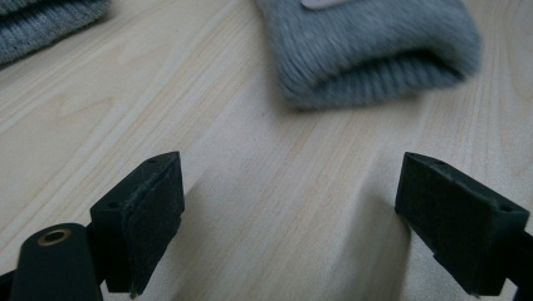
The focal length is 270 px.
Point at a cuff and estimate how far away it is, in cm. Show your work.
Location: (370, 57)
Edge pixels: (272, 54), (480, 54)
Span in the image = 480 - 272 = 208 px
True span ≈ 7.7 cm
Depth = focal length * true span / span in the image = 270 * 7.7 / 208 = 10.0 cm
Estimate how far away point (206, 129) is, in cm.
12.1
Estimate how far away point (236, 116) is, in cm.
12.5
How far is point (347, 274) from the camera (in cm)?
9.5
